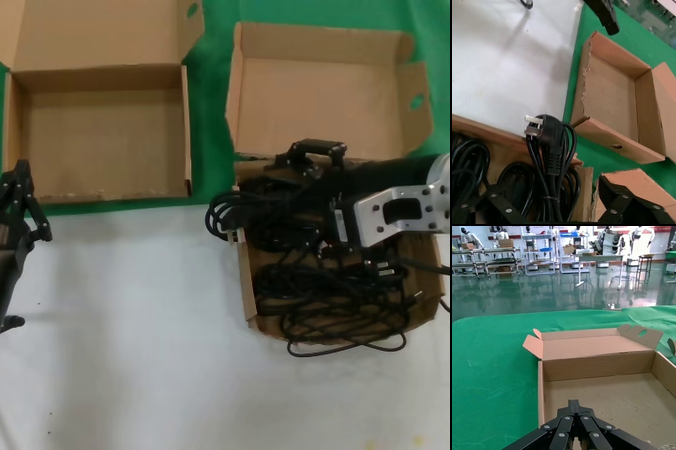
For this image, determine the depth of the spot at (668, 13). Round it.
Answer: approximately 3.84m
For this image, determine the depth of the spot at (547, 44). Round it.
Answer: approximately 0.42m
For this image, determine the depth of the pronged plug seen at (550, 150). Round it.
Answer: approximately 0.20m
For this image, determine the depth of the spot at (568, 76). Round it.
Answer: approximately 0.40m
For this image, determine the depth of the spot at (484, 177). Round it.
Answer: approximately 0.21m
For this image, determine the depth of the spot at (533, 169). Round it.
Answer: approximately 0.25m
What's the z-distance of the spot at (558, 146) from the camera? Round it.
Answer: approximately 0.21m
